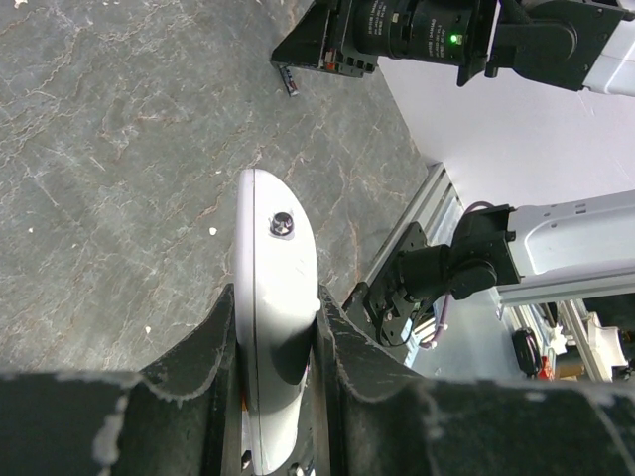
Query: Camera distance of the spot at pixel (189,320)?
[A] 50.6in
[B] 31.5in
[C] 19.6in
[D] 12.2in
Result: D
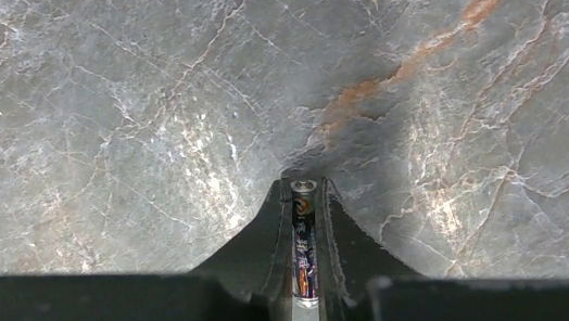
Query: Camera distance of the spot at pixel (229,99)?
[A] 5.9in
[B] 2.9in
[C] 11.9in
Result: A
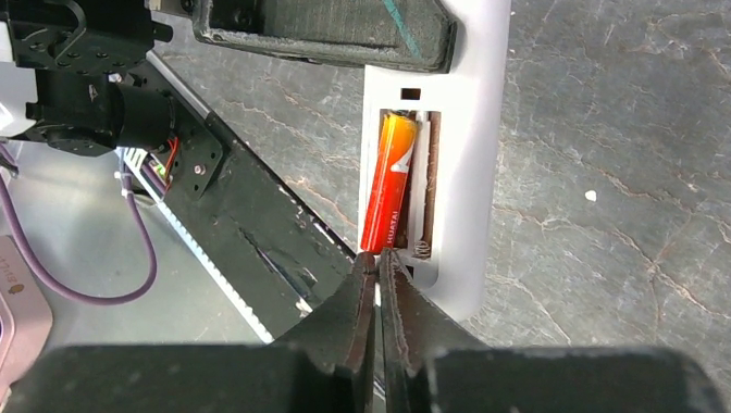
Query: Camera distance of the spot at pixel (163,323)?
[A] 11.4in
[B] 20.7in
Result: B
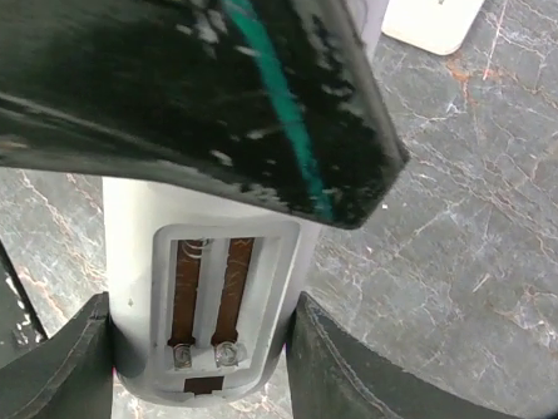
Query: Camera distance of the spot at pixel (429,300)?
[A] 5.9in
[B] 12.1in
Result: B
